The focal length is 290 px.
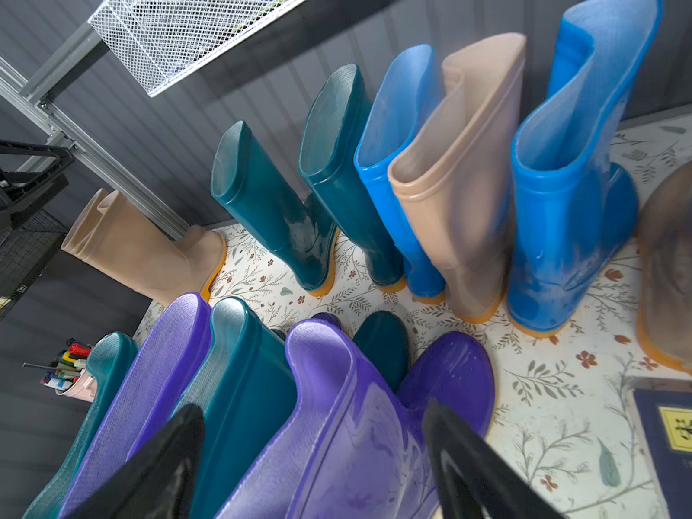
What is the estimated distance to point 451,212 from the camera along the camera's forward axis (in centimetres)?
23.2

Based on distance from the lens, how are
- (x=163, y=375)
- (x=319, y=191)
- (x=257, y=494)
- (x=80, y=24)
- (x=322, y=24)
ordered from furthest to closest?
(x=80, y=24) → (x=322, y=24) → (x=319, y=191) → (x=163, y=375) → (x=257, y=494)

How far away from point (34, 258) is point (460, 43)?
79.7 cm

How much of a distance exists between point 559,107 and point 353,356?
0.620ft

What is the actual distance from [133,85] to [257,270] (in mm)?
434

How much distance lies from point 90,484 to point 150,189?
0.81m

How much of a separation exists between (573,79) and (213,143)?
2.131ft

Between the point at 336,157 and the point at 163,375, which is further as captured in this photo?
the point at 336,157

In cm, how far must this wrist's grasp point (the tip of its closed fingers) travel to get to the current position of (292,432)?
6.0

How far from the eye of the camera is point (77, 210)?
669 mm

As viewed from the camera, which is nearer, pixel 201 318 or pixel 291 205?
pixel 201 318

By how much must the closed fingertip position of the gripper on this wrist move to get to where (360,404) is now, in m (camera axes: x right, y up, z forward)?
(0.015, -0.022, 0.060)

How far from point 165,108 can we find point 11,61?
0.32 metres

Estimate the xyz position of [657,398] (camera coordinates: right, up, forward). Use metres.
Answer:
(0.275, -0.115, 0.290)

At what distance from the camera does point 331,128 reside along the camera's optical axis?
28.5 cm

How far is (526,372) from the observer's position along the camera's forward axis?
0.36m

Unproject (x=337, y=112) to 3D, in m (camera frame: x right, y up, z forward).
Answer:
(-0.010, 0.139, 0.294)

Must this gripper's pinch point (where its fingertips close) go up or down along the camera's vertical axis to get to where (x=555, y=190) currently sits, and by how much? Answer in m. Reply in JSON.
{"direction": "up", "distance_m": 0.084}

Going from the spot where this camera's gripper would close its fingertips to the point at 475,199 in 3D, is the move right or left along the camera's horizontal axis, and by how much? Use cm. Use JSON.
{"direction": "right", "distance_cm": 11.1}

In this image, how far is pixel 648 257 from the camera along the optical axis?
344mm

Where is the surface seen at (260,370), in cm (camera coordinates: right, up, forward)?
(-5.8, -6.9, 19.0)

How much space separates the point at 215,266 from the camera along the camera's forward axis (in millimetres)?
687

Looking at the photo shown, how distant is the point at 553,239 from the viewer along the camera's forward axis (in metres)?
0.20

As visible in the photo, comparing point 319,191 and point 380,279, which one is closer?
point 319,191

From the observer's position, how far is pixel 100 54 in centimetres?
50.7

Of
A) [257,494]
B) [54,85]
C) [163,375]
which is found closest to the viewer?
[257,494]

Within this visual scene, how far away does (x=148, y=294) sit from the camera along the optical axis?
21.13 inches
